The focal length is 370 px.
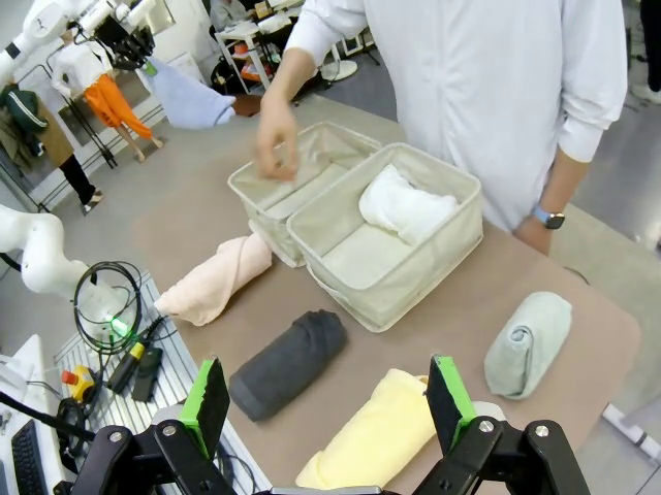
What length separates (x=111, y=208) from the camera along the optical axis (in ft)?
9.903

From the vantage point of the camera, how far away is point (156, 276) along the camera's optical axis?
2.820ft

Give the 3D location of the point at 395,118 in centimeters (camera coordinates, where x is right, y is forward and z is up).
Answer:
(45.9, 254.2, 99.9)

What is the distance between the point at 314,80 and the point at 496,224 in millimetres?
2844

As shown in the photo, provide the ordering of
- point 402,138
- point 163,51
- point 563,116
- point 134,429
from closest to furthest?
point 563,116 → point 134,429 → point 402,138 → point 163,51

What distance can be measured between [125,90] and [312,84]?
2.152 meters

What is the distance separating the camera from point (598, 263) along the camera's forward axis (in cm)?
146.8

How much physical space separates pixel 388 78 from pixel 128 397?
10.035 ft

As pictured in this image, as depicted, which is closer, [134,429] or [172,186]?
[134,429]

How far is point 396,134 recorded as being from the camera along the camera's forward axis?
7.883ft

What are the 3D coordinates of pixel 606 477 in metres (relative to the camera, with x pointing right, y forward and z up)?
(1.024, 0.934, -0.821)

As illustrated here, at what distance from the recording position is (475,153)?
612 millimetres

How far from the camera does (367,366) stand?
58.1 cm

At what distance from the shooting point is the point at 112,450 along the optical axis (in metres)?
0.079

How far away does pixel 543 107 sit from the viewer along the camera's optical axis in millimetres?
487

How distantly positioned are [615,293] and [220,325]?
1.643 m

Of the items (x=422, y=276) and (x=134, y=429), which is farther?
(x=134, y=429)

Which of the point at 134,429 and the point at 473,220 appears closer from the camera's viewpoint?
the point at 473,220

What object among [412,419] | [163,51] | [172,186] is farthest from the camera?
[163,51]

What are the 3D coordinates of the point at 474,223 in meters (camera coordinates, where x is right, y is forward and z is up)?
(0.241, 0.600, 0.057)

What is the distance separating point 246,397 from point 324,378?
132mm

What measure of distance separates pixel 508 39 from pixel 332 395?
0.600 m

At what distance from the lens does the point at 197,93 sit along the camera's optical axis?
693 millimetres
